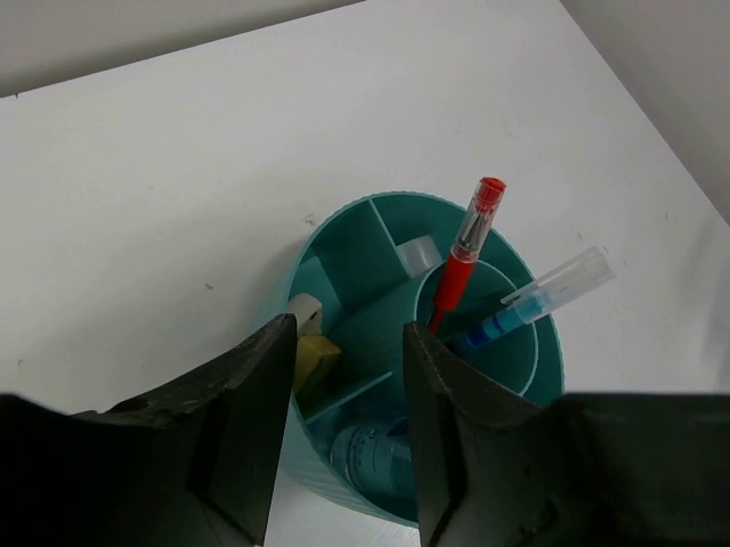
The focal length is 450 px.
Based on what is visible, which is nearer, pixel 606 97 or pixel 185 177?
pixel 185 177

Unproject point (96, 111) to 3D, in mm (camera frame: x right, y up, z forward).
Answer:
(-156, 97, 257)

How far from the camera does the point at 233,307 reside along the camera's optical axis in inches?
10.10

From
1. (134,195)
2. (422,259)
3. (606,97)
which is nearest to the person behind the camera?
(422,259)

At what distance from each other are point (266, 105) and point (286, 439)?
23.4 cm

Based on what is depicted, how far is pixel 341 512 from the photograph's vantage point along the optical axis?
9.67 inches

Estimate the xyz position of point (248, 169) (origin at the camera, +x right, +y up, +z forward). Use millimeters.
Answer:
(-76, 71, 291)

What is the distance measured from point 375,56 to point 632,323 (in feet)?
1.124

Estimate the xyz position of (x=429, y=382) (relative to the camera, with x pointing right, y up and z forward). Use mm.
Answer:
(13, -21, 90)

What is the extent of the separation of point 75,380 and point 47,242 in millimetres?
72

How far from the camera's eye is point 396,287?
208 mm

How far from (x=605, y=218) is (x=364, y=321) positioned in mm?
369

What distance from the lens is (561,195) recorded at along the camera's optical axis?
442 mm

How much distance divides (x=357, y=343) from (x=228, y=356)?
0.104 metres

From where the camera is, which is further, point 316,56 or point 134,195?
point 316,56

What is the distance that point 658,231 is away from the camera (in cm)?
50.6

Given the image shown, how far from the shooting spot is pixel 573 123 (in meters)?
0.499

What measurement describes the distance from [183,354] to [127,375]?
2.8cm

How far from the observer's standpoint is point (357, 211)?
208 mm

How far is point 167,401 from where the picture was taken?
7.7cm

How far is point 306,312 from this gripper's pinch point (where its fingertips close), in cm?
5.3

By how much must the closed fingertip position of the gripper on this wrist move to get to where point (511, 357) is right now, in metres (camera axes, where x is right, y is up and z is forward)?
(0.070, -0.018, 0.047)

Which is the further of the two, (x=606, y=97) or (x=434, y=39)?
(x=606, y=97)

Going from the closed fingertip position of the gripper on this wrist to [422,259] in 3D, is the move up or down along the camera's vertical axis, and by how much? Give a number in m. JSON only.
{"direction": "up", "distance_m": 0.026}

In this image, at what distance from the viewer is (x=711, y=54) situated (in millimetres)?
556

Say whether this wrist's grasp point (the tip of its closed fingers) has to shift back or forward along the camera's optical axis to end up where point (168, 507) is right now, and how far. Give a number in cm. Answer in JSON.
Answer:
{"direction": "back", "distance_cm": 8.8}

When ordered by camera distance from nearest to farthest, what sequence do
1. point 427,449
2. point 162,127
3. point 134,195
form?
1. point 427,449
2. point 134,195
3. point 162,127
